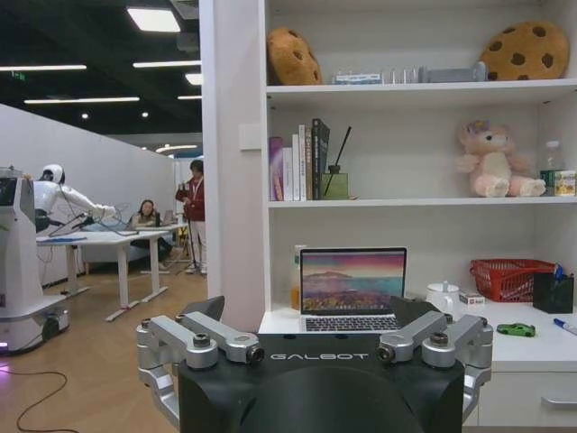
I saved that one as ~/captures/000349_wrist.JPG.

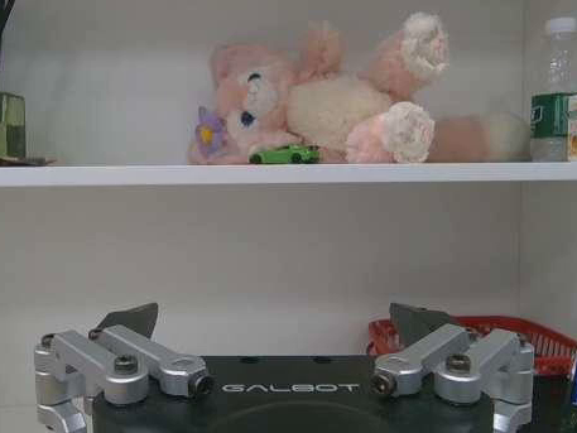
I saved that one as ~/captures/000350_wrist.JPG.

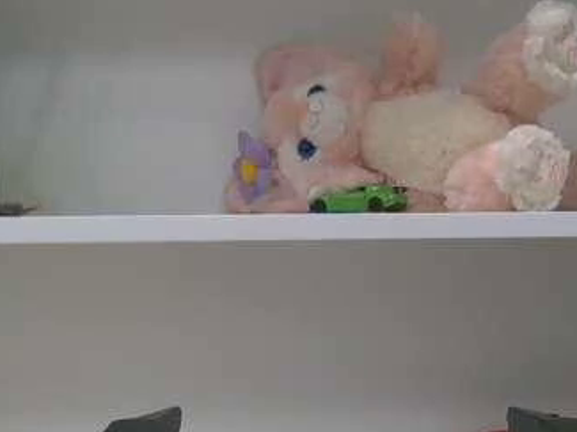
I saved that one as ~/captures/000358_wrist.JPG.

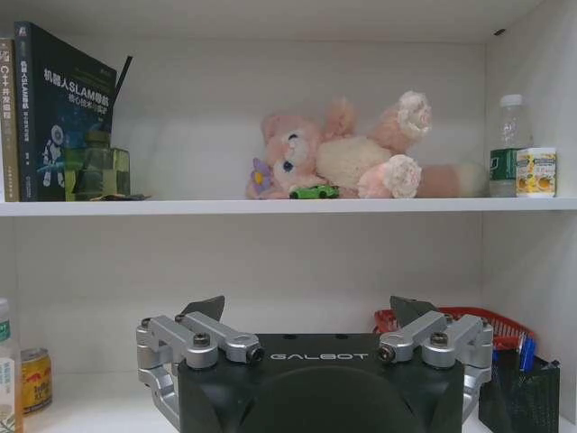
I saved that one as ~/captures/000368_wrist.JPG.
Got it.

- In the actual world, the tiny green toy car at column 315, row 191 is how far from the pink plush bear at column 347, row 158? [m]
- Straight-line distance, the tiny green toy car at column 315, row 191 to the pink plush bear at column 347, row 158: 0.10 meters.
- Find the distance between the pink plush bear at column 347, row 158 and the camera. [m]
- The pink plush bear at column 347, row 158 appears at a camera distance of 0.60 meters.
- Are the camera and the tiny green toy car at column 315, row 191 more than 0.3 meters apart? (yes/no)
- yes
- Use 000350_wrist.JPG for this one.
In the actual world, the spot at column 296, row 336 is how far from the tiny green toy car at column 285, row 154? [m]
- The spot at column 296, row 336 and the tiny green toy car at column 285, row 154 sit about 0.32 meters from each other.
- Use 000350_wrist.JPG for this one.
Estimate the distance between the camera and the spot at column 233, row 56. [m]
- The estimated depth of the spot at column 233, row 56 from the camera is 0.68 meters.
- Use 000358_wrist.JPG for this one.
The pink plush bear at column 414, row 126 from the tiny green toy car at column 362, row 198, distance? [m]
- The tiny green toy car at column 362, row 198 lies at a distance from the pink plush bear at column 414, row 126 of about 0.10 meters.
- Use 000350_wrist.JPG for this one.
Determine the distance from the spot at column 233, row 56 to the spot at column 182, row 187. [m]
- The segment joining the spot at column 233, row 56 and the spot at column 182, row 187 has a length of 0.20 meters.
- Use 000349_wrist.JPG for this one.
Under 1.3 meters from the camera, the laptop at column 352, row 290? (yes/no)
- yes
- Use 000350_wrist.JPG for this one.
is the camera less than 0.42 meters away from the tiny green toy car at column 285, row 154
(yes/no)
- no
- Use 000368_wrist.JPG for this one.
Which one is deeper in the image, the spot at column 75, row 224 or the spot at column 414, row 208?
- In terms of distance to the camera, between the spot at column 414, row 208 and the spot at column 75, row 224 the larger belongs to the spot at column 75, row 224.
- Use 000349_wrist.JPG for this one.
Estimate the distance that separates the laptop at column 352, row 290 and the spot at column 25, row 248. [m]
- The actual distance between the laptop at column 352, row 290 and the spot at column 25, row 248 is close to 2.58 meters.
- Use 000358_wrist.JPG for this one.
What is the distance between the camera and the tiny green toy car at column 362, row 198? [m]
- The tiny green toy car at column 362, row 198 has a depth from the camera of 0.56 meters.
